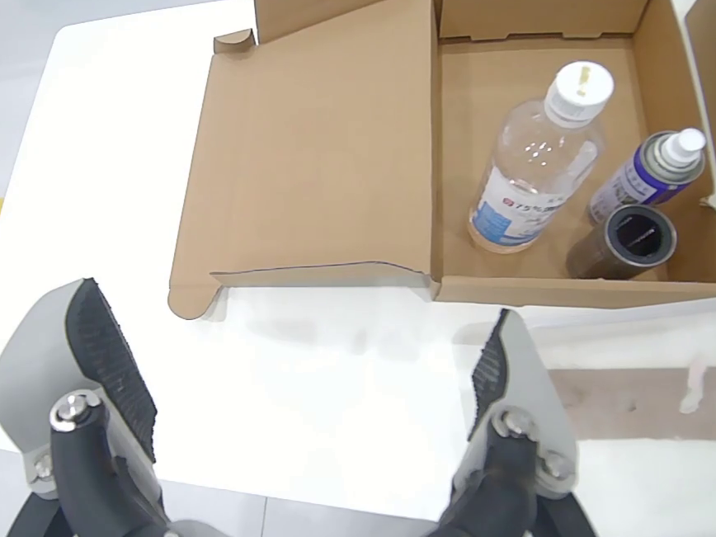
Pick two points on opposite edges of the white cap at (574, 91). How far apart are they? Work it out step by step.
Physical size ~ 2.9 cm
Edge pixels: (555, 78), (601, 109)
Apparent size = sqrt((601 - 555)**2 + (109 - 78)**2) = 55 px
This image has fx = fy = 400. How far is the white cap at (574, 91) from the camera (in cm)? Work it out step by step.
Depth = focal length * physical size / apparent size = 400 * 2.9 / 55 = 21.1 cm
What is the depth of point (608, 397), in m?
0.325
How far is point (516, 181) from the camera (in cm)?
26.2
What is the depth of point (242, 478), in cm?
36.9
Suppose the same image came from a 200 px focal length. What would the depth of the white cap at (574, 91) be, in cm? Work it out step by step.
Depth = focal length * physical size / apparent size = 200 * 2.9 / 55 = 10.5 cm
